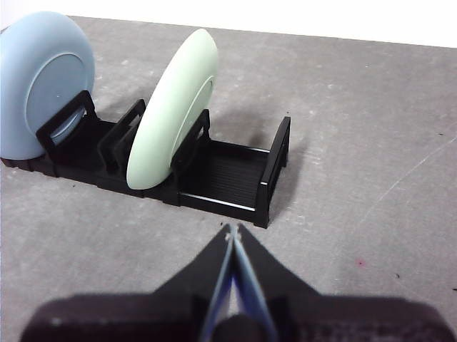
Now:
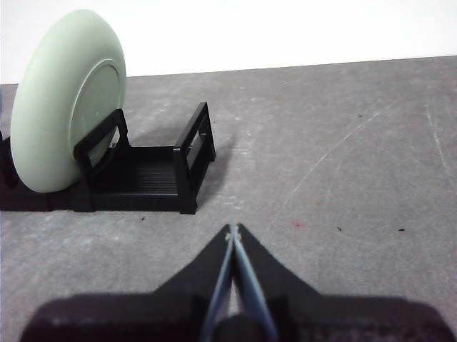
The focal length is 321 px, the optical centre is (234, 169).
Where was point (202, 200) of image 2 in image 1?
[273, 214]
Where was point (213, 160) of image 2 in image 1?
[285, 166]
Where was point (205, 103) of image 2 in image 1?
[289, 118]
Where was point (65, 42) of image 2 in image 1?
[180, 82]
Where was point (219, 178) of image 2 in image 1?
[290, 190]
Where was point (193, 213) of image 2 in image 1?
[265, 227]
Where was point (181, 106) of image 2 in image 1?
[255, 83]
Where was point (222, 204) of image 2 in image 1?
[292, 222]
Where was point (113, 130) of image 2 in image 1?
[199, 128]
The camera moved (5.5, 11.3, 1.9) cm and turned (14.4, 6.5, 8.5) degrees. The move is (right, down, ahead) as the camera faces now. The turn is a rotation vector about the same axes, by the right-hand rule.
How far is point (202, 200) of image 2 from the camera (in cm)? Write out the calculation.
Same point in image 1: (273, 214)
Lens distortion: small
Corrected for the turn = (273, 214) rotated by (-14.4, -6.5, -8.5) degrees = (251, 296)
Shift in y = 296 - 200 = 96 px
Pixels from centre = 296 - 169 = 127 px
Depth = (focal length · move down - pixels from centre · move ahead) / shift = (321 · 11.3 - 127 · 1.9) / 96 = (3627.3 - 241.3) / 96 = 3386 / 96 = 35.3 cm
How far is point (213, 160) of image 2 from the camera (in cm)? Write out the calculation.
Same point in image 1: (285, 166)
Lens distortion: small
Corrected for the turn = (285, 166) rotated by (-14.4, -6.5, -8.5) degrees = (254, 243)
Shift in y = 243 - 160 = 83 px
Pixels from centre = 243 - 169 = 74 px
Depth = (focal length · move down - pixels from centre · move ahead) / shift = (321 · 11.3 - 74 · 1.9) / 83 = (3627.3 - 140.6) / 83 = 3486.7 / 83 = 42.0 cm
